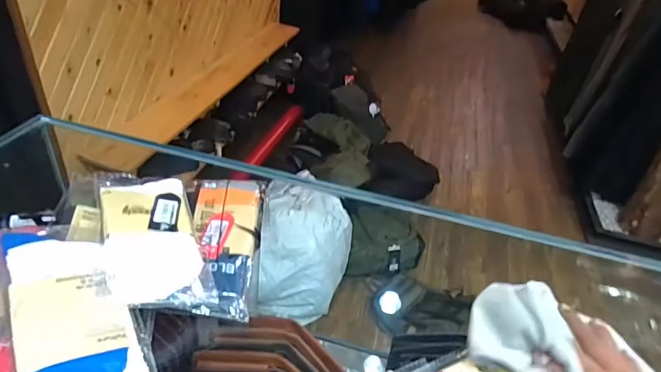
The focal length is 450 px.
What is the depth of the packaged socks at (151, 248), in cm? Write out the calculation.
Edge pixels: (140, 184), (155, 301)
True span ≈ 12.0 cm
Span in the image = √((155 − 140)² + (301 − 184)²) = 118 px
Distance from the camera = focal length × true span / span in the image = 450 × 12.0 / 118 = 45.8 cm
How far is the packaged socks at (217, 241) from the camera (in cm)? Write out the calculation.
Edge pixels: (216, 180), (197, 314)
True span ≈ 14.8 cm
Span in the image = √((216 − 197)² + (314 − 180)²) = 135 px
Distance from the camera = focal length × true span / span in the image = 450 × 14.8 / 135 = 49.3 cm
